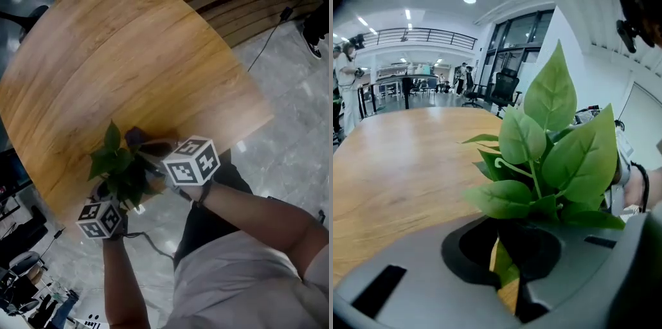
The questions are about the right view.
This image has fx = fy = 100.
Question: Which object, the spot at pixel (464, 130) or the spot at pixel (413, 177), has more distance to the camera?
a) the spot at pixel (464, 130)
b) the spot at pixel (413, 177)
Answer: a

Question: Which is the more distant of the spot at pixel (429, 172) and the spot at pixel (453, 140)?
a) the spot at pixel (453, 140)
b) the spot at pixel (429, 172)
Answer: a

Question: In terms of depth, which comes first from the camera: the spot at pixel (437, 168) or the spot at pixel (420, 123)?
a) the spot at pixel (437, 168)
b) the spot at pixel (420, 123)
Answer: a

Question: I'm wondering how far the spot at pixel (437, 168) is from the spot at pixel (437, 126).
a) 11.2 inches
b) 19.2 inches
Answer: a

Question: The spot at pixel (437, 126) is how far from the camera?
a) 25.7 inches
b) 15.9 inches
c) 9.9 inches
Answer: b

Question: Next, the distance between the spot at pixel (464, 130) and the spot at pixel (453, 140).
a) 4.6 inches
b) 2.4 inches
Answer: a

